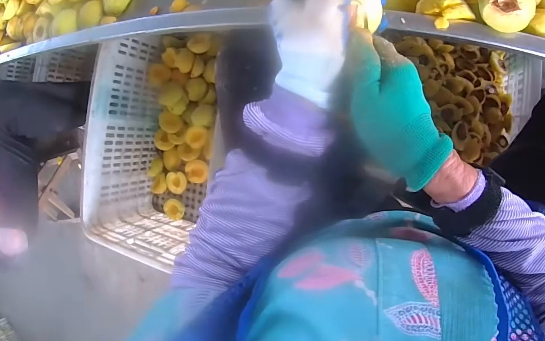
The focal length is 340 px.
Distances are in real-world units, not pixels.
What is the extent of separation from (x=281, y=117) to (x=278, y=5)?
8.7cm

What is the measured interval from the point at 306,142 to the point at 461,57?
450mm

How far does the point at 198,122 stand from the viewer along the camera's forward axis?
81.7 centimetres

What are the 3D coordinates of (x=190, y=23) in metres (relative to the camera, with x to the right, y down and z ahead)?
(-0.112, -0.193, 0.413)

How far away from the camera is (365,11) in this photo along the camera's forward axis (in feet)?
0.819

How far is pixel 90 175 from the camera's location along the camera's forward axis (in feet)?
2.307

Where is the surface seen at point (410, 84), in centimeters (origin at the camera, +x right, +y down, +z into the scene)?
(10.1, -6.5, 23.5)

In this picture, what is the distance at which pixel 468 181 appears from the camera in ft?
0.720

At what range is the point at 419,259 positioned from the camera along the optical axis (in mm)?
231

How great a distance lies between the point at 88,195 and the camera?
27.75 inches

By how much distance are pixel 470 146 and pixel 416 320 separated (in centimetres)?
39.5

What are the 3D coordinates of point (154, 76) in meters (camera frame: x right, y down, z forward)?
(-0.297, -0.230, 0.793)

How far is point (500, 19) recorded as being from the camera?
249mm

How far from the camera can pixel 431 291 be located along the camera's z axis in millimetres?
209

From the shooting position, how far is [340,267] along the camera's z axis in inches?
9.17
